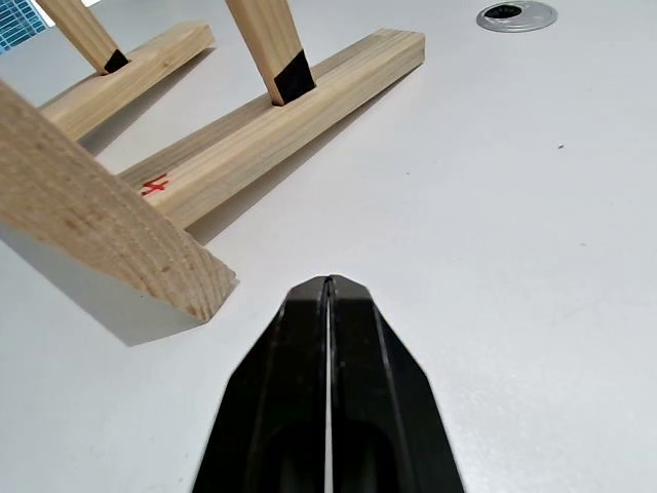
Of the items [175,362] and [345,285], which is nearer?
[345,285]

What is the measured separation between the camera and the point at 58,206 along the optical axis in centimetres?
7.9

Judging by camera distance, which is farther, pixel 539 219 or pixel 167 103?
pixel 167 103

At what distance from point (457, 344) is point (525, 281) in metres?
0.037

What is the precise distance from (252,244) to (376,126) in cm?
10.7

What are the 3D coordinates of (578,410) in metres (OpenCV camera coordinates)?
(0.075, 0.044, 0.093)

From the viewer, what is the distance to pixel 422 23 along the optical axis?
26.3cm

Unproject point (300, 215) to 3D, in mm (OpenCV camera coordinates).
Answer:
(-15, -25, 160)

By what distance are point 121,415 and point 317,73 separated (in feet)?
0.664

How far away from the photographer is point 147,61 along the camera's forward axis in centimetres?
25.1

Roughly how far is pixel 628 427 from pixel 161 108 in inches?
13.18

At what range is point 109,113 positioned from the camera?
9.17 inches

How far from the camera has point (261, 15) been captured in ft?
0.463

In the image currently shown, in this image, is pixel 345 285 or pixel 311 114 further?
pixel 311 114

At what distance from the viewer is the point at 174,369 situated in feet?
0.406

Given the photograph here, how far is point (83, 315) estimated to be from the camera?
14.7 cm

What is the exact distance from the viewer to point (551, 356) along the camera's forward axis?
0.337ft

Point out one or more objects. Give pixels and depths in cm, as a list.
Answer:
- round silver grommet (516, 15): 24.0 cm
